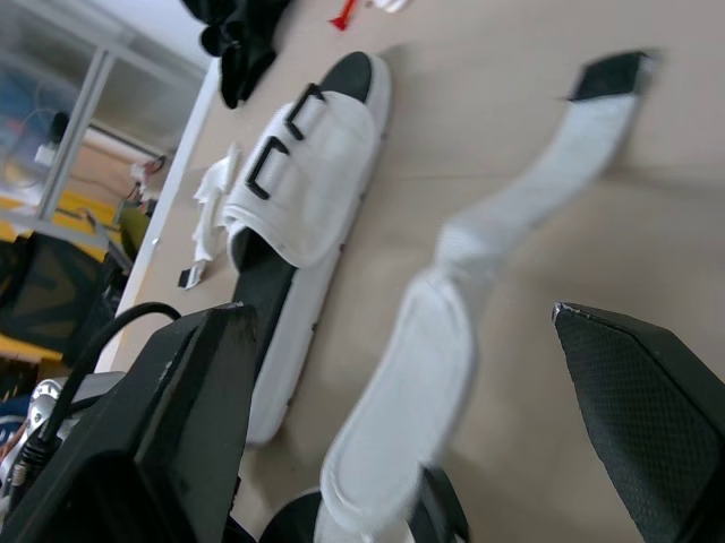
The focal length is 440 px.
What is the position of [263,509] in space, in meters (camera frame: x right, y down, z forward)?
(-0.060, 0.140, 0.257)

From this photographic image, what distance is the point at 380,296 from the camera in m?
0.237

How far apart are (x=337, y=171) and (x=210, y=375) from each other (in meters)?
0.209

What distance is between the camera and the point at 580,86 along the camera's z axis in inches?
7.01

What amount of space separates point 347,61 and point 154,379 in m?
0.298

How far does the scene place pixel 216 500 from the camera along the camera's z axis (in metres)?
0.070

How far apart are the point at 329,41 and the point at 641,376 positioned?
1.306ft

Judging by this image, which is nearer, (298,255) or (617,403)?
(617,403)

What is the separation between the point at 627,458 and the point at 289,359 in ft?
0.666

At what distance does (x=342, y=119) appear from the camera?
26.8cm

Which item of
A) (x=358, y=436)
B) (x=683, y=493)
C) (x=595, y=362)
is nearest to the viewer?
(x=683, y=493)

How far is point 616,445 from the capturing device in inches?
3.11

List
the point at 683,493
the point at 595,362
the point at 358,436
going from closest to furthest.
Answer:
1. the point at 683,493
2. the point at 595,362
3. the point at 358,436

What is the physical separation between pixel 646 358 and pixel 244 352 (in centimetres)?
7.3

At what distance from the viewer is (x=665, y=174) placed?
0.478ft

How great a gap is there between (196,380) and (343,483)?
111 millimetres

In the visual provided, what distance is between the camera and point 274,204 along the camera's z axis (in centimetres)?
24.2

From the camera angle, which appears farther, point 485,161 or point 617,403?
point 485,161

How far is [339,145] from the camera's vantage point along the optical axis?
0.869 ft

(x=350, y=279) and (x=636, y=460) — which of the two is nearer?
(x=636, y=460)

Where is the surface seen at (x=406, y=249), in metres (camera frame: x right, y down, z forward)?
(0.022, -0.012, 0.234)

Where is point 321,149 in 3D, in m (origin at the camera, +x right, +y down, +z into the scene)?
(-0.026, -0.072, 0.259)

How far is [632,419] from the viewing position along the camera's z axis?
0.240 feet
